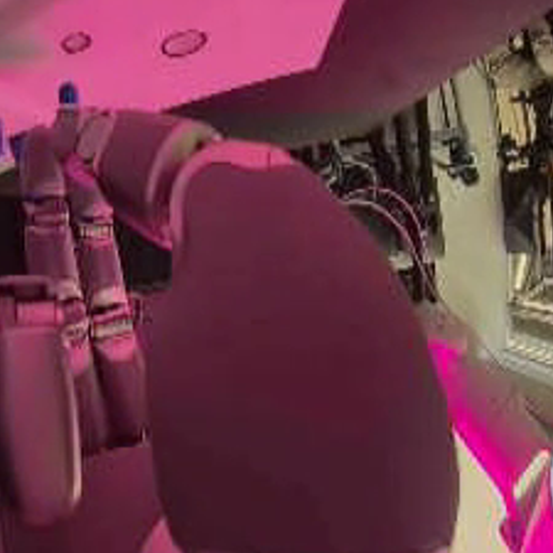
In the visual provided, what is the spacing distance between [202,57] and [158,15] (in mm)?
56

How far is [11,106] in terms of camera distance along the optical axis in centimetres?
12.5

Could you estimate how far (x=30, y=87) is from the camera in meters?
0.117

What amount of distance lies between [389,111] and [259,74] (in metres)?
0.351

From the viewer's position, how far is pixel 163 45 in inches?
5.36

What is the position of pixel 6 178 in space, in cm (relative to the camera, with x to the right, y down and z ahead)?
(-28.8, -8.7, 27.1)

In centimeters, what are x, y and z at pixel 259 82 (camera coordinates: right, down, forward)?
(-0.8, -12.1, 24.5)

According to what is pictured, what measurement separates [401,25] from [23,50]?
0.231 m

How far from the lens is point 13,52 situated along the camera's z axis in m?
0.088

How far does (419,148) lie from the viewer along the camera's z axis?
0.626 m

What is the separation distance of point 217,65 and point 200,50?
3.3cm

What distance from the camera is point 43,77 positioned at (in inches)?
4.52

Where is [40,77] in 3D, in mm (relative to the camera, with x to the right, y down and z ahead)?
(-104, -75, 114)

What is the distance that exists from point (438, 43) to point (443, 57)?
4.5 centimetres

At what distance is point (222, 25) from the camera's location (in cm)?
14.4

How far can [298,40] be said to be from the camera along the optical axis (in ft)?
0.623

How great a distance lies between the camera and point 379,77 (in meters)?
0.318
